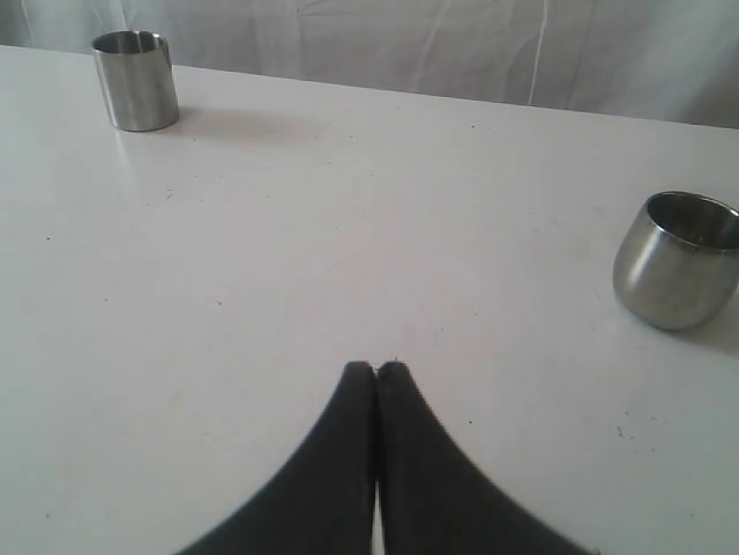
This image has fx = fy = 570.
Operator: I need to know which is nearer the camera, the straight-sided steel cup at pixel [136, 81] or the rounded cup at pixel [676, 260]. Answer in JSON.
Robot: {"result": "rounded cup"}
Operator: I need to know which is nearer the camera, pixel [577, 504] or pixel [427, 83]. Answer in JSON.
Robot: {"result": "pixel [577, 504]"}
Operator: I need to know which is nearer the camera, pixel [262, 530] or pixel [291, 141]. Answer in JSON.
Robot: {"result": "pixel [262, 530]"}
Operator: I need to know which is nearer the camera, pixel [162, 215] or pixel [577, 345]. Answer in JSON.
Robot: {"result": "pixel [577, 345]"}
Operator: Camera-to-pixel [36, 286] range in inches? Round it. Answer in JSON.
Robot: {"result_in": 15}
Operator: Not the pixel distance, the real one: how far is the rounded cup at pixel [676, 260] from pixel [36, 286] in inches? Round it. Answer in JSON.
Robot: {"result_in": 17}
